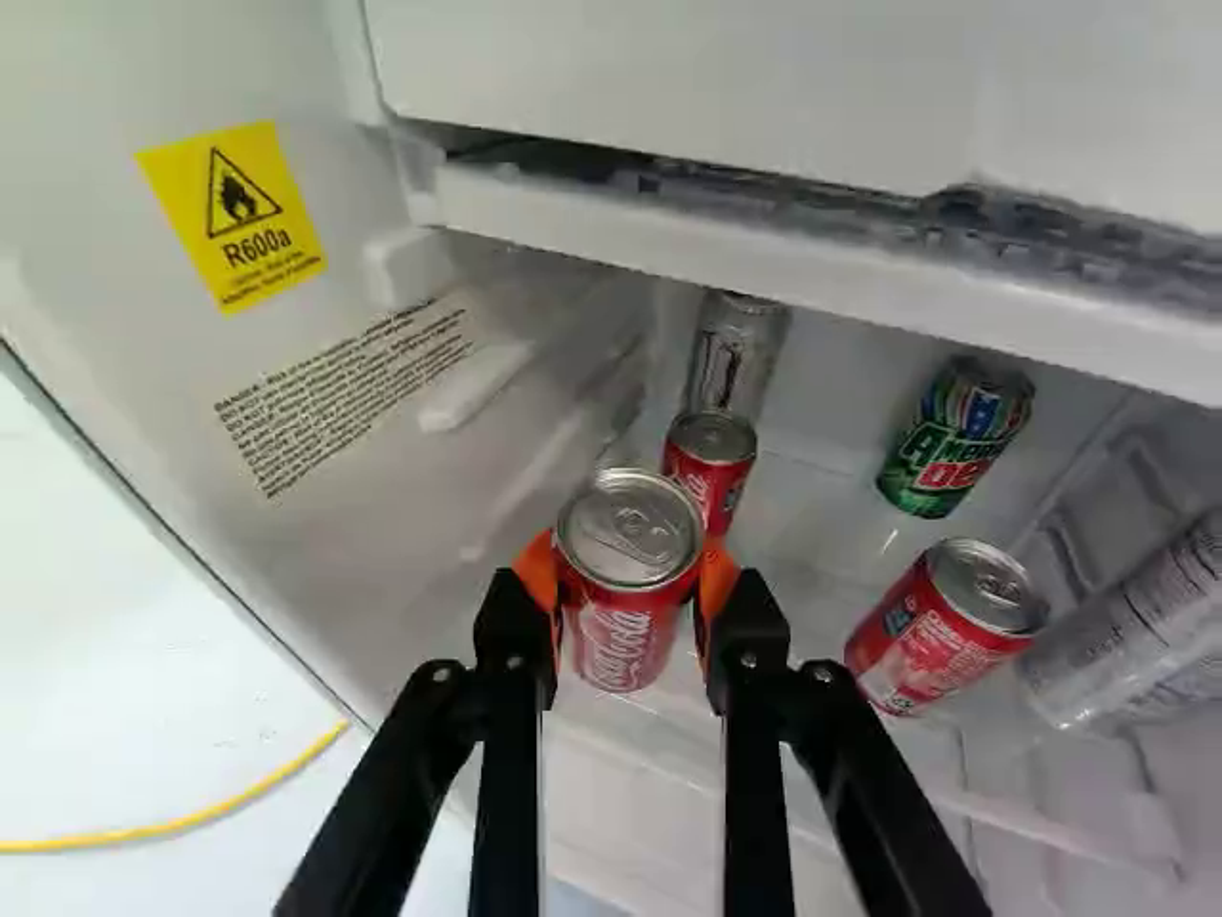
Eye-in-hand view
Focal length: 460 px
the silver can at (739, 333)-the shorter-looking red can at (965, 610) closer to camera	the shorter-looking red can
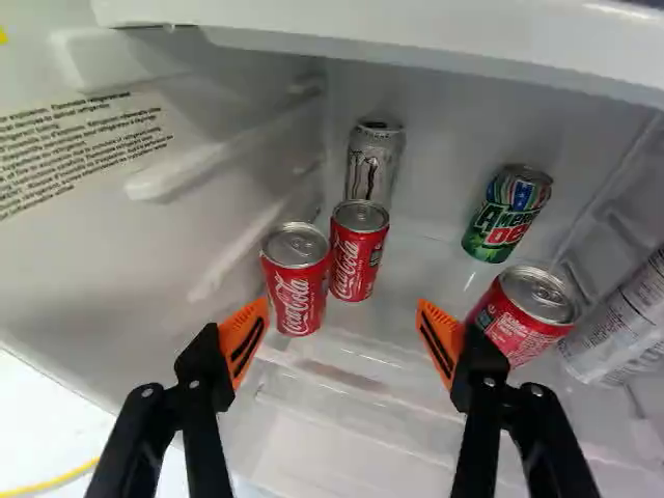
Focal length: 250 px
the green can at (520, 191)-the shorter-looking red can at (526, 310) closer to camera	the shorter-looking red can
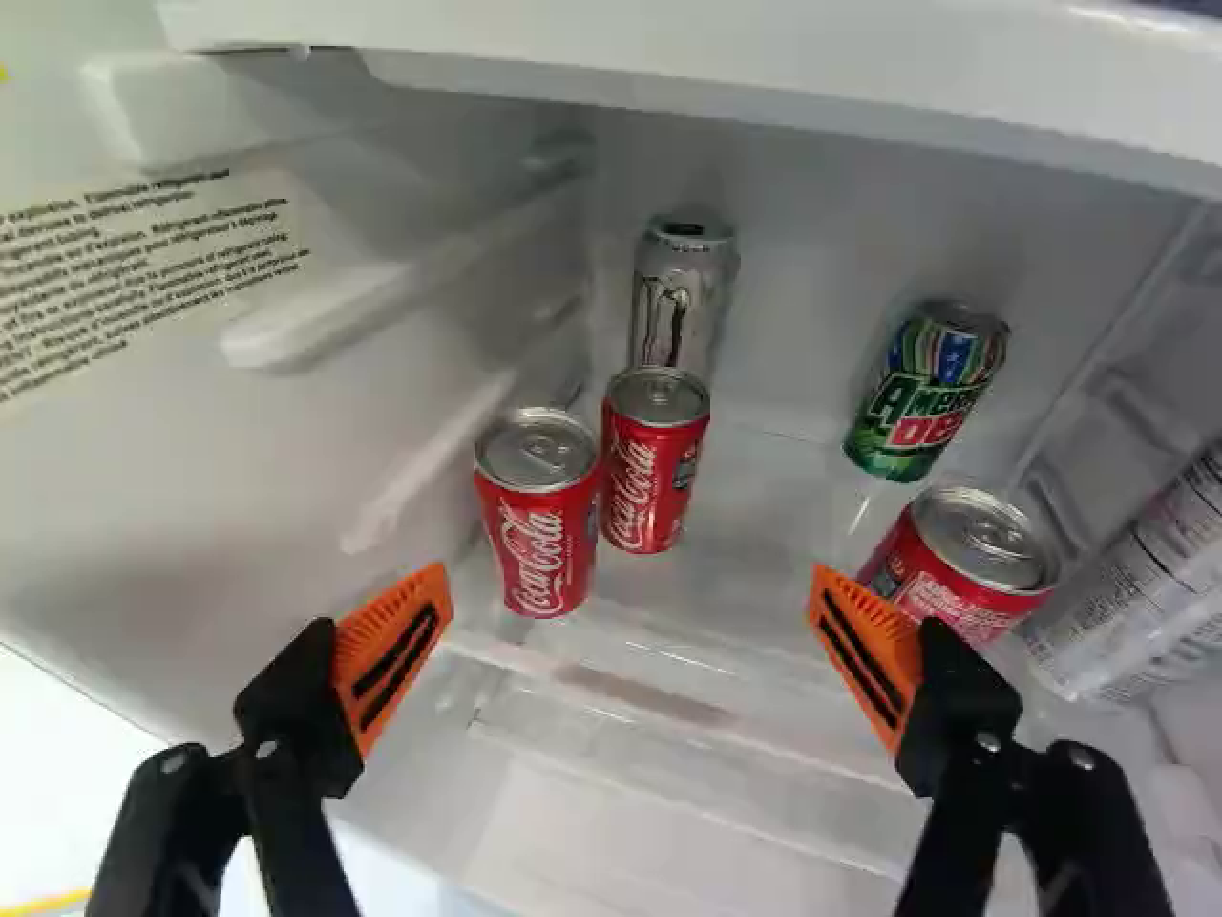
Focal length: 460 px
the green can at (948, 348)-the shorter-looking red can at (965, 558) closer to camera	the shorter-looking red can
